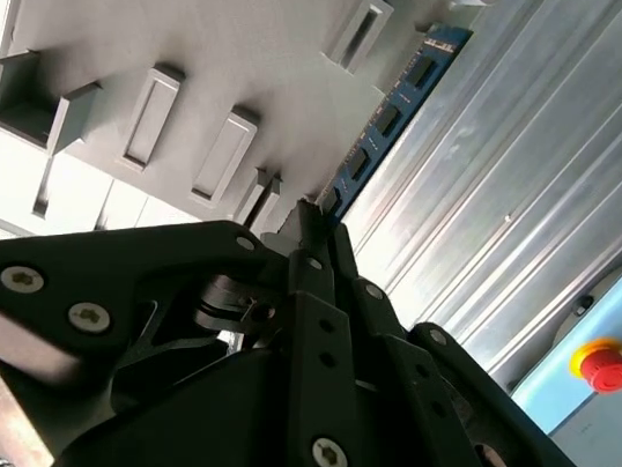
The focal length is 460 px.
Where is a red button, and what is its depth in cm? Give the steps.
Location: (606, 370)
Endpoints: (591, 386), (621, 356)
Span in the image = √((621 − 591)² + (386 − 356)²) = 42 px
Actual span ≈ 2.7 cm
Depth = focal length × actual span / span in the image = 460 × 2.7 / 42 = 29.6 cm
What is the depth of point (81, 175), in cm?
28.7
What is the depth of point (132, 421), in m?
0.065
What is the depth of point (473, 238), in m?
0.311
